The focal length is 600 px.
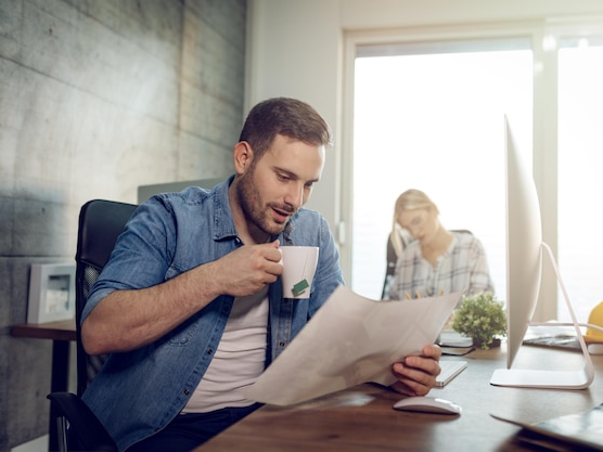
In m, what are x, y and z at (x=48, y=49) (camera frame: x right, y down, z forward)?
(-0.87, -0.61, 2.08)

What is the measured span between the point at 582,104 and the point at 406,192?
3.91ft

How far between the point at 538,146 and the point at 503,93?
1.35 ft

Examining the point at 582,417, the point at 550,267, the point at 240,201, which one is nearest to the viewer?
the point at 582,417

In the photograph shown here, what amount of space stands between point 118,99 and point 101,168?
327mm

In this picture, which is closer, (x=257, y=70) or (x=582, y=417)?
(x=582, y=417)

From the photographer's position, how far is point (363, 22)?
153 inches

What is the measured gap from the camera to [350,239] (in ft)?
12.9

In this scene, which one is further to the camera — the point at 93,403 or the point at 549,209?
the point at 549,209

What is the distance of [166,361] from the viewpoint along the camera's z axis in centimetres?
127

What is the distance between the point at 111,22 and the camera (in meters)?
2.46

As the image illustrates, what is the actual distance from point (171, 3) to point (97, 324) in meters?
2.31

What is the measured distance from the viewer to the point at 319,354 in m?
0.86

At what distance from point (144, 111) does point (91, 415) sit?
1962 millimetres

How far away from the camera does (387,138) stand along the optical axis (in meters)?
3.91

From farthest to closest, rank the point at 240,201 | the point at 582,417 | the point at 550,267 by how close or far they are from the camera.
the point at 550,267 > the point at 240,201 > the point at 582,417

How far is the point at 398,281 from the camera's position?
3.52 m

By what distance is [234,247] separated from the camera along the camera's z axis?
145 centimetres

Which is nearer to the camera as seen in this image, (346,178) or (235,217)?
(235,217)

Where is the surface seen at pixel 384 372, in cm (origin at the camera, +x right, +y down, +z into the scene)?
(15, 26, 104)

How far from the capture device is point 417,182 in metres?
3.82

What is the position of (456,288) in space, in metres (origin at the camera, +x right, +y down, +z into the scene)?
(0.88, 0.36, 3.38)

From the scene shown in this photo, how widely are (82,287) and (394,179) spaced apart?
9.22 feet
